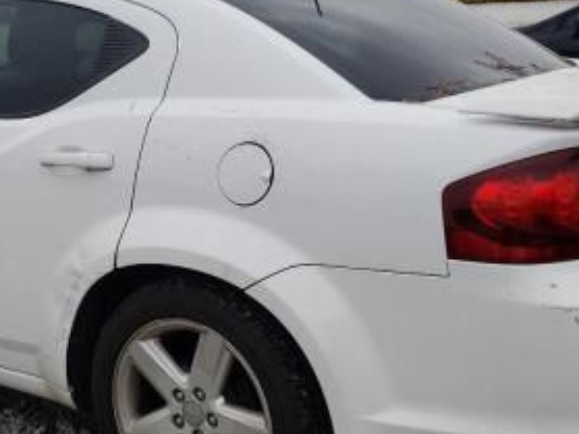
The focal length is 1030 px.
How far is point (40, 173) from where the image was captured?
2871 mm

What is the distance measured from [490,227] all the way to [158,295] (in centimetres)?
88

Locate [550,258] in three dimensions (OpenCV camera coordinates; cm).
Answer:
(56, 9, 230)

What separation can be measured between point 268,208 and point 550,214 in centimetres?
64

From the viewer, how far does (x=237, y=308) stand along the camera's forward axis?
2568mm

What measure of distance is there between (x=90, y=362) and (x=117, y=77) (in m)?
0.83

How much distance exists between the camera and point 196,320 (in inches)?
103

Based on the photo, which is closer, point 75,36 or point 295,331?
point 295,331

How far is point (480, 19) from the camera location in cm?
359

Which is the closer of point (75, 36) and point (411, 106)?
point (411, 106)

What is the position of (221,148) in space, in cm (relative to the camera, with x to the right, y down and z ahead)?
(-17, -17, 257)

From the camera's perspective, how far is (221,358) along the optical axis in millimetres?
2639

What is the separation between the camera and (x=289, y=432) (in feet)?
8.31

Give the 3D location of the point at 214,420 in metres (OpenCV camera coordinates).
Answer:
(-0.20, 0.53, 2.69)

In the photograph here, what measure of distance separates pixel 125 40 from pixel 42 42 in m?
0.32

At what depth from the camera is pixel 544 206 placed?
90.3 inches

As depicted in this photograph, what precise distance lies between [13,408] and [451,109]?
210 cm

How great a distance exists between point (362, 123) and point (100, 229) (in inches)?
31.1

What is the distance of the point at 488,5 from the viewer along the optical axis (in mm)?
36473

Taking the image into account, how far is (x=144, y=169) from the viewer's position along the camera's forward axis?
2.68 metres
